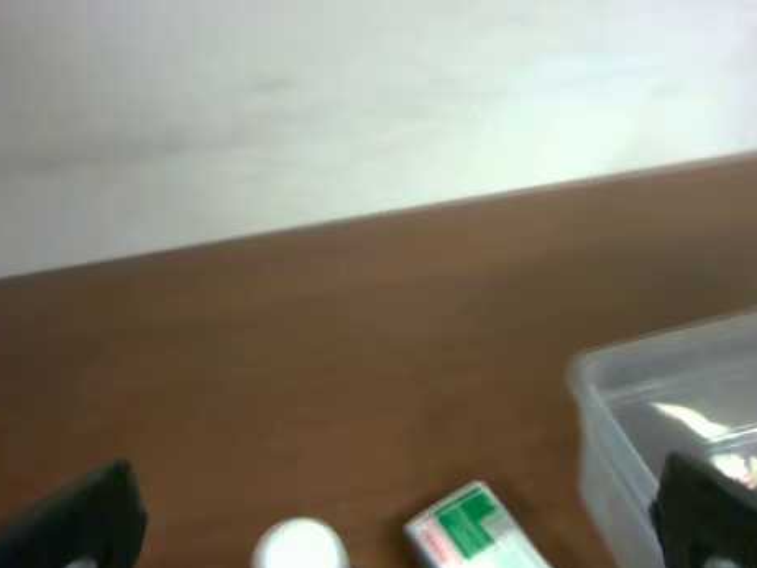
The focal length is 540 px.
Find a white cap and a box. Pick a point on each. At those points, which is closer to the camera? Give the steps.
White cap: at (301, 555), depth: about 20.0 cm
Box: at (472, 529), depth: about 28.7 cm
Comparison: 20.0 < 28.7
Closer: white cap
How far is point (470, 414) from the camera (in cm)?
38.9
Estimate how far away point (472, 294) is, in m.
0.506
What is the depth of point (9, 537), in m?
0.066
